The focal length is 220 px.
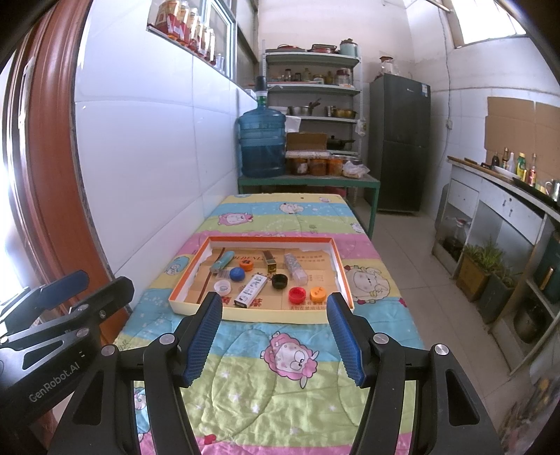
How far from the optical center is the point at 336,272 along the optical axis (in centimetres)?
42.5

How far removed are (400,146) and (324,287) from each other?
203.8 cm

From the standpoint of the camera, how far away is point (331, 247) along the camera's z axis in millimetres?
490

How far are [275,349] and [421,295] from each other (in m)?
1.14

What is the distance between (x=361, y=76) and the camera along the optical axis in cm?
164.9

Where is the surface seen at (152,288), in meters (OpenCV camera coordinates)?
(-0.253, 0.102, 0.385)

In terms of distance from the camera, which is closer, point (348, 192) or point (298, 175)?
point (298, 175)

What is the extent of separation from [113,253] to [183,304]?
0.520 ft

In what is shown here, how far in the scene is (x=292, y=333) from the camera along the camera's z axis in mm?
304

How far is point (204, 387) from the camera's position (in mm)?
222

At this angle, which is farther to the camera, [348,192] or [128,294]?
[348,192]

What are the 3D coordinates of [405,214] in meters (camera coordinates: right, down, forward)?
(1.448, -0.282, 2.081)

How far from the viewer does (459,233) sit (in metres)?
1.13

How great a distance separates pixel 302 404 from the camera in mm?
202

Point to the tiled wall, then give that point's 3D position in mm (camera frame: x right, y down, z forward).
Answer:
(153,167), at (-274, -161, 411)

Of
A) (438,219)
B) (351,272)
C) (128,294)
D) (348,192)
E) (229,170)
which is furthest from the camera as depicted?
(348,192)

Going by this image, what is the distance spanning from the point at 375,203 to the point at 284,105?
1656 mm

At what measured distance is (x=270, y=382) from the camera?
0.23 meters
